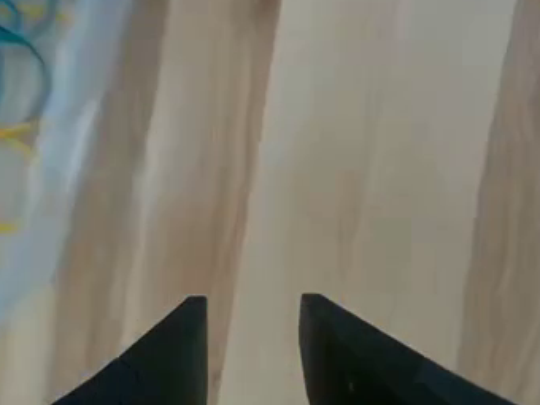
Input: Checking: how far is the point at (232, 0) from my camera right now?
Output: About 8.1 inches from the camera.
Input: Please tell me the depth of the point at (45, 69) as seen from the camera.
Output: I'd estimate 8.0 inches.
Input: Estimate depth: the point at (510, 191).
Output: Its depth is about 8.4 inches.
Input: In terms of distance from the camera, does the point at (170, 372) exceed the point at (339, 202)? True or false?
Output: false
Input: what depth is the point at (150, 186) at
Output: It's about 8.1 inches away.
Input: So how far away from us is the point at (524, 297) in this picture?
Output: Approximately 8.5 inches.
